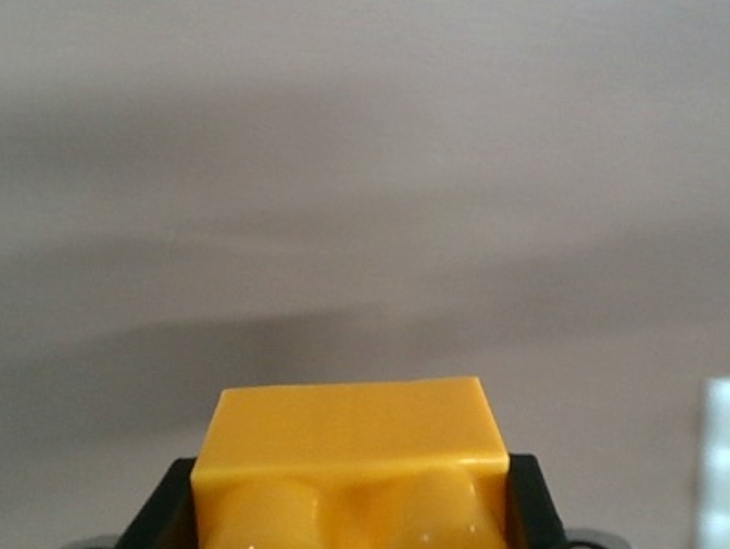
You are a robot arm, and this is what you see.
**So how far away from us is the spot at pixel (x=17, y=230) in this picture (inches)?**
approx. 9.8 inches

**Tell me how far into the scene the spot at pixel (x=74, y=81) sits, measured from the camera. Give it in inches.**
approx. 9.2 inches

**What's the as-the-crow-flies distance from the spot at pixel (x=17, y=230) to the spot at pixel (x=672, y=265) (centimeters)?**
approx. 24.1 centimeters

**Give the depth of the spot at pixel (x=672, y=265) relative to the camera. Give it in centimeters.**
approx. 27.3 centimeters

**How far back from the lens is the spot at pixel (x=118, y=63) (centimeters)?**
approx. 23.4 centimeters

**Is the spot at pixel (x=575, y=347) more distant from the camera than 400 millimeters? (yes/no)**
no

